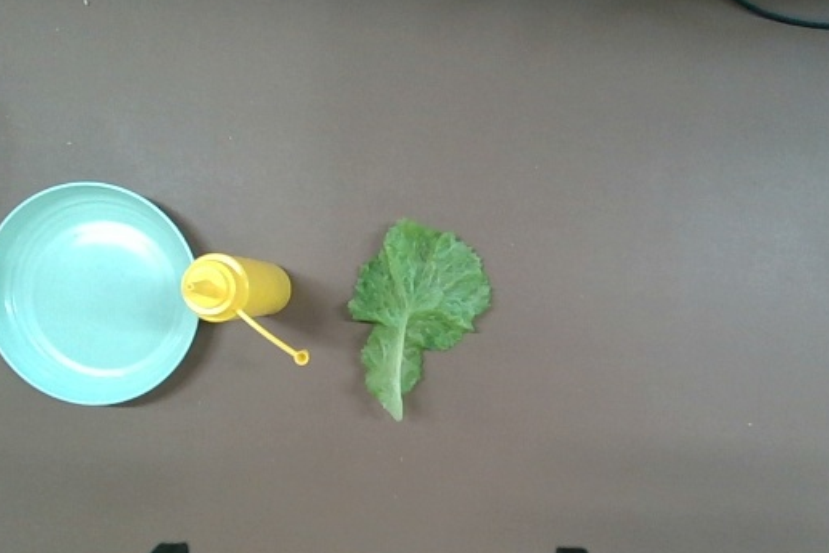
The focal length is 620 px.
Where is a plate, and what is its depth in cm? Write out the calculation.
Pixel: (88, 318)
Edges: (88, 183), (88, 404)
Apparent span = 404 - 183 = 221 px
True span ≈ 19.9 cm
Depth = focal length × true span / apparent span = 620 × 19.9 / 221 = 55.8 cm
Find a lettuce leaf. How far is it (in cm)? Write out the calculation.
Pixel: (420, 294)
Edges: (362, 363), (461, 243)
Apparent span = √((461 - 362)² + (363 - 243)²) = 156 px
True span ≈ 13.9 cm
Depth = focal length × true span / apparent span = 620 × 13.9 / 156 = 55.2 cm
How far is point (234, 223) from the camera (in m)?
0.568
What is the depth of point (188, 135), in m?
0.562
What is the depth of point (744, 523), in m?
0.584
